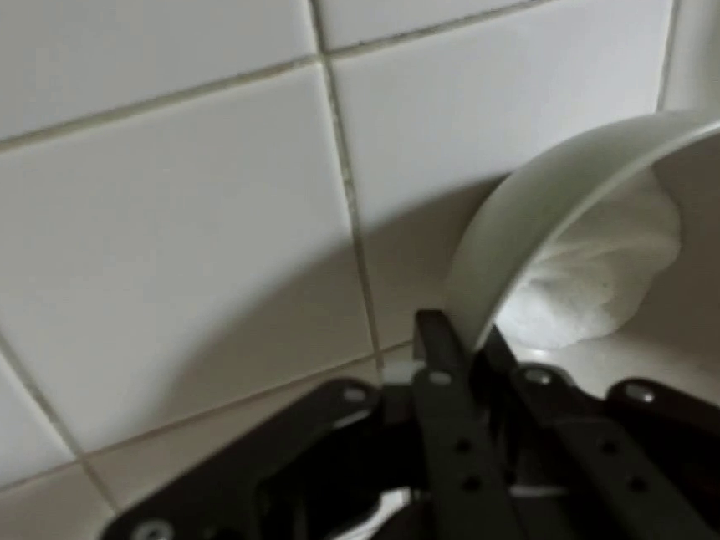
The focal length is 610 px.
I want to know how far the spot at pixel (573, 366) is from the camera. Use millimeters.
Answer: Around 227 millimeters.
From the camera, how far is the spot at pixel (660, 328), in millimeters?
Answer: That's 226 millimeters.
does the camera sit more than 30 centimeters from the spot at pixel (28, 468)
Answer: no
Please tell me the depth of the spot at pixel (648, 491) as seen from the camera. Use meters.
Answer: The camera is 0.087 meters from the spot at pixel (648, 491).
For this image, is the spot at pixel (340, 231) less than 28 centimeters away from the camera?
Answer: yes
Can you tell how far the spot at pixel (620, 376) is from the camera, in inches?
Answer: I'd estimate 8.8 inches.
